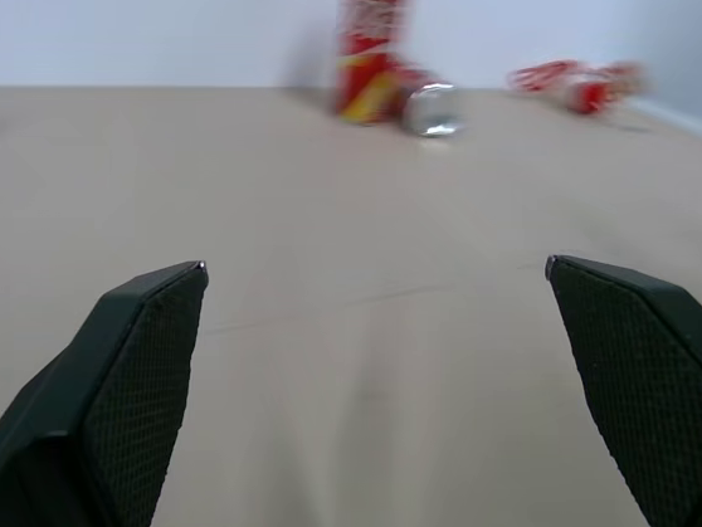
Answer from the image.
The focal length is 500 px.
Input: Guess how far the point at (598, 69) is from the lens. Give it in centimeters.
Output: 78.3
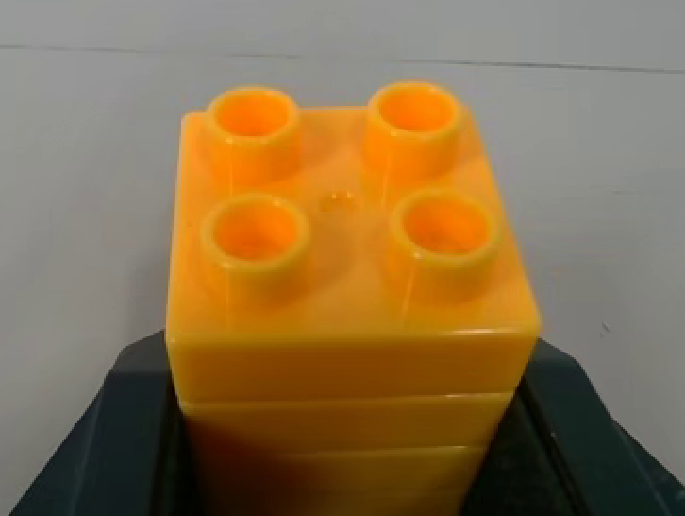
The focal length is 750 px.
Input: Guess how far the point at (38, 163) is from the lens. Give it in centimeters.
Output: 13.0
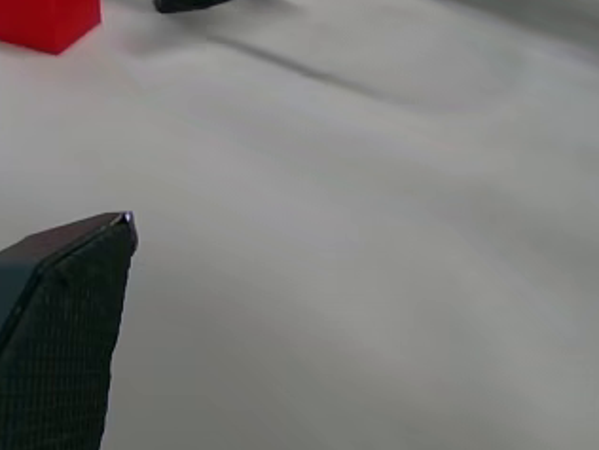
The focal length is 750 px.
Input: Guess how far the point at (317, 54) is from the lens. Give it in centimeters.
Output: 29.3
